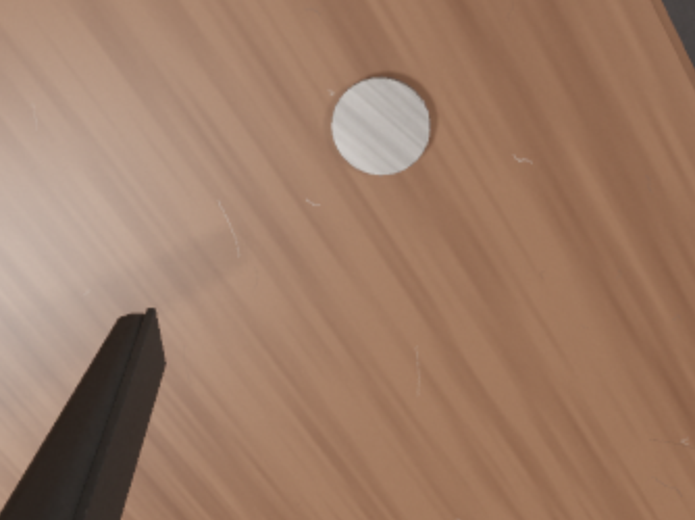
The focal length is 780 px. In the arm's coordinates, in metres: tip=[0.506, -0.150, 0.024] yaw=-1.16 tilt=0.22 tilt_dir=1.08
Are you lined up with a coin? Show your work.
Coin: pixel (381, 125)
Where the gripper would land: (453, 145)
Offset right in the picture ≈ -0.015 m
Offset up in the picture ≈ 0.005 m
Picture right, in the arm's axes = (cos(yaw), sin(yaw)) = (cos(-1.16), sin(-1.16)) = (0.399, -0.917)
Picture up, in the arm's axes = (-sin(yaw), cos(yaw)) = (0.917, 0.399)
Move = offset right · picture right + offset up · picture up = -0.015 · (0.399, -0.917) + 0.005 · (0.917, 0.399) = (-0.001, 0.016) m
New position = tip + move = (0.506, -0.150) + (-0.001, 0.016) = (0.505, -0.134) m
Distance to move = √((-0.001)² + 0.016²) = 0.016 m
Lined up (within 0.02 m)? 0.016 < 0.02, so yes
